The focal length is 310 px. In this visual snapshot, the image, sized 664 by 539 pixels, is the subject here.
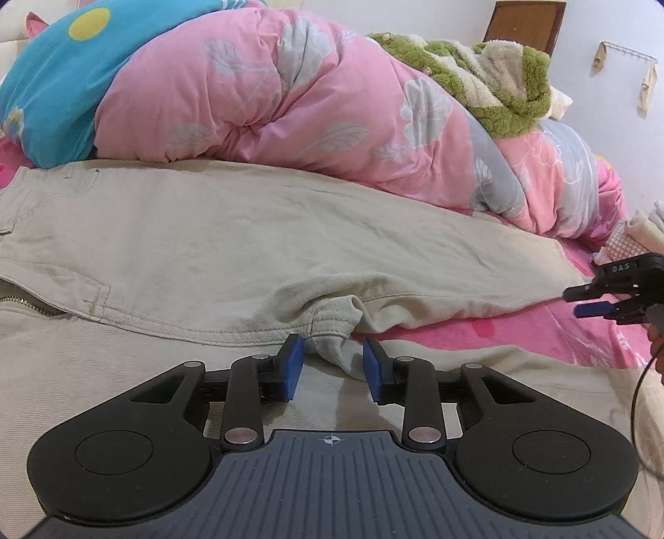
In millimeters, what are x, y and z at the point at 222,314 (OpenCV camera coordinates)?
(-57, 21, 152)

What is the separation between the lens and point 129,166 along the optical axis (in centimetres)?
26.1

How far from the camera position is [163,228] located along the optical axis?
0.19 meters

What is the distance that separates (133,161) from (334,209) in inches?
9.15

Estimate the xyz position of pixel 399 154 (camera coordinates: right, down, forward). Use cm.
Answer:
(8.7, -15.7, 38.5)

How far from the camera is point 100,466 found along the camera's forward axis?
0.131 feet

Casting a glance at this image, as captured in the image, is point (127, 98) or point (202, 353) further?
point (127, 98)

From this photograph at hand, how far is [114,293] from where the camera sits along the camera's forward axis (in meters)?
0.13

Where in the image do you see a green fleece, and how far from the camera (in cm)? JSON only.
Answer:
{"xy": [489, 83], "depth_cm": 38.9}

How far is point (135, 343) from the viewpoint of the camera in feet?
0.39

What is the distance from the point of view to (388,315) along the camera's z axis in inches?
6.98

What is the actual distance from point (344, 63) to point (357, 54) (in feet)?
0.10

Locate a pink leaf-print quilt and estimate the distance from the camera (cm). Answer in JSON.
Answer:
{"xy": [289, 104], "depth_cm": 33.1}

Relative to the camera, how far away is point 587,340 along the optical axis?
0.914 feet

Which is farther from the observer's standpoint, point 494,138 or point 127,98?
point 494,138

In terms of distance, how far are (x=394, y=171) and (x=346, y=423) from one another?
351 millimetres

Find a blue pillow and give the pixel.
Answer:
[50, 83]

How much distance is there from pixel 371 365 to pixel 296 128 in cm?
30.0

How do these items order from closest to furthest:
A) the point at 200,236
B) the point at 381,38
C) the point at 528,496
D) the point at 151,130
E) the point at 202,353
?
1. the point at 528,496
2. the point at 202,353
3. the point at 200,236
4. the point at 151,130
5. the point at 381,38

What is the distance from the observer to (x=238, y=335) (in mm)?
145
